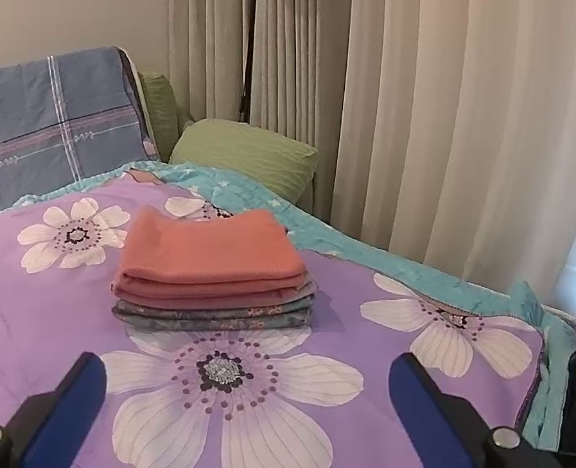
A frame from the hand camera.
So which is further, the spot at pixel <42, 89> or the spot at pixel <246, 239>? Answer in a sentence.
I think the spot at pixel <42, 89>.
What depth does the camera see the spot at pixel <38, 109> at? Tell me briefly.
1002 mm.
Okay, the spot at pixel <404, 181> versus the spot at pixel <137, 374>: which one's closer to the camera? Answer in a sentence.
The spot at pixel <137, 374> is in front.
